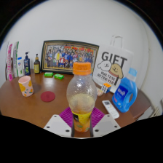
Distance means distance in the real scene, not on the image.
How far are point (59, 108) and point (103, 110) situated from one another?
221 millimetres

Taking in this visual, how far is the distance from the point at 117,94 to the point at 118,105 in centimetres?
6.7

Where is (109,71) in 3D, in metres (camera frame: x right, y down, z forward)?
(0.214, -0.073, 0.457)

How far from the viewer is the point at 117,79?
1.359 ft

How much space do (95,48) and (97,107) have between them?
1.851 feet

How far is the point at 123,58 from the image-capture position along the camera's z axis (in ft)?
1.143

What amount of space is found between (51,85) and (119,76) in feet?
1.626

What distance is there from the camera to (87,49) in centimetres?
60.1

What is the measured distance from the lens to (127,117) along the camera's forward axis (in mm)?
236

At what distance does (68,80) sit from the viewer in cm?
53.5

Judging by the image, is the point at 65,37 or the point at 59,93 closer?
the point at 59,93

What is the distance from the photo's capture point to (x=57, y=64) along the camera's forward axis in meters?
0.605

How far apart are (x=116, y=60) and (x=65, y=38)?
55.9 cm

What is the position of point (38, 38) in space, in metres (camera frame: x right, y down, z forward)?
(-0.527, -0.527, 0.491)

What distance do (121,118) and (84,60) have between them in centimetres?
60.0

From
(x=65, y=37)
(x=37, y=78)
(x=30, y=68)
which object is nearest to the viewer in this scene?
(x=37, y=78)

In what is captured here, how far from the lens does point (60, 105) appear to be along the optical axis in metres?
0.282

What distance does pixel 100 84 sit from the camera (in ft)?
1.746

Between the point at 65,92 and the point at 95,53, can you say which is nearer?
the point at 65,92

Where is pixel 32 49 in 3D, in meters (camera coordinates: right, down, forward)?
(-0.631, -0.399, 0.536)

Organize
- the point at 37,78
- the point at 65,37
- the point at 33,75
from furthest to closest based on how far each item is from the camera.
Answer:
the point at 65,37, the point at 33,75, the point at 37,78

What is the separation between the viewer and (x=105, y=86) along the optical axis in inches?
17.10
